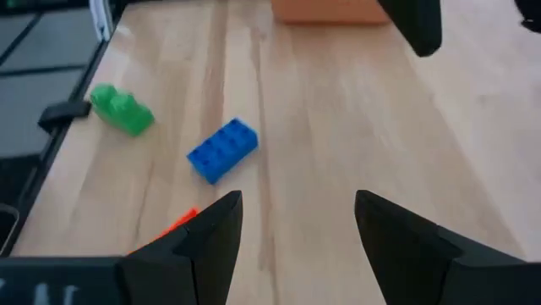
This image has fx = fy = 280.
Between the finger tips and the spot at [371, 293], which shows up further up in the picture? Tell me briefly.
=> The finger tips are further up in the picture.
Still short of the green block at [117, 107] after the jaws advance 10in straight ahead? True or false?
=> false
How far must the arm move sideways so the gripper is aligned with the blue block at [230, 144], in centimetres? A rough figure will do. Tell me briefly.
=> Measured sideways from the fingers, the position of the blue block at [230, 144] is 5cm left.
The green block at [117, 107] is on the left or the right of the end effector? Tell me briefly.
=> With the gripper as reference, the green block at [117, 107] sits to the left.
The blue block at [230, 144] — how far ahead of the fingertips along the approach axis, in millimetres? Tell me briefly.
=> Looking down the gripper's axis, the fingertips are behind the blue block at [230, 144] by 152mm.
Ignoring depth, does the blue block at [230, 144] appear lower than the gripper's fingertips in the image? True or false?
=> False.
